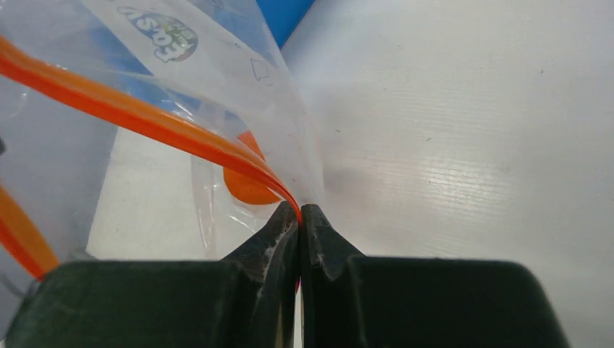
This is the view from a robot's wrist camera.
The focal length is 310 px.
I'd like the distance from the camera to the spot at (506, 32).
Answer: 313 mm
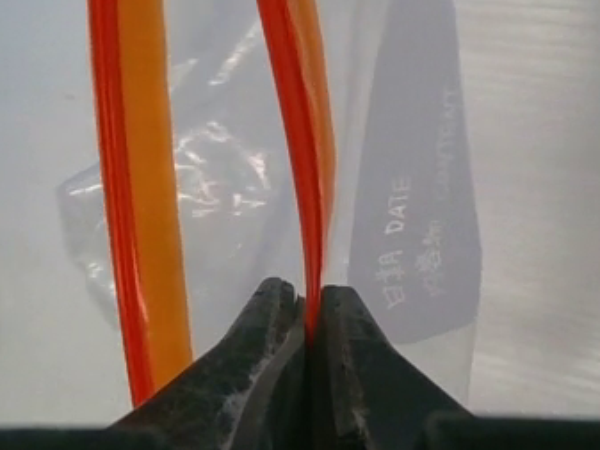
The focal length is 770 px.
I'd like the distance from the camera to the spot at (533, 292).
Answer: 256 mm
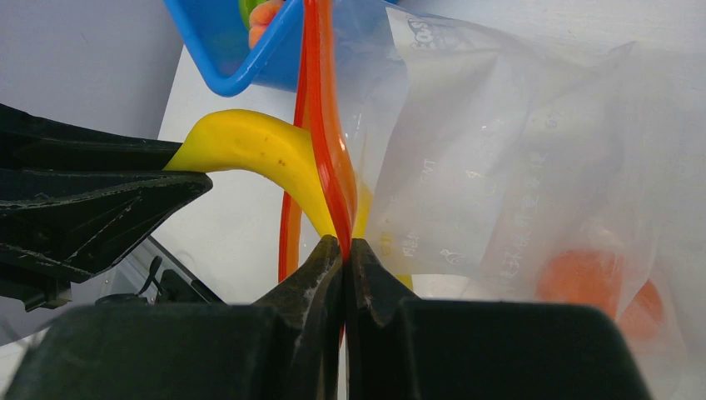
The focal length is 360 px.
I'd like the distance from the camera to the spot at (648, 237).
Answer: 254 mm
